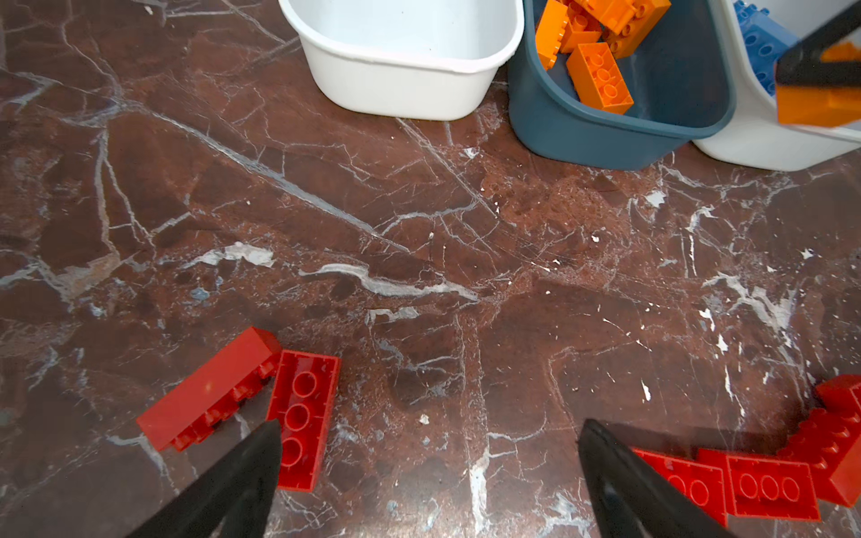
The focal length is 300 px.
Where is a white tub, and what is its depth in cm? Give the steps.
Location: (405, 58)
Opposite edges: (307, 60), (506, 60)
Size in pixels = 506 - 307 = 199 px
Real size ≈ 13.2 cm
Depth = focal length × real size / size in pixels = 300 × 13.2 / 199 = 19.9 cm
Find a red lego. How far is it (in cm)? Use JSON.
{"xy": [177, 423], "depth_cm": 14.9}
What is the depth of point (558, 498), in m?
0.20
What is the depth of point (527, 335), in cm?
22.0
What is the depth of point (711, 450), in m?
0.21
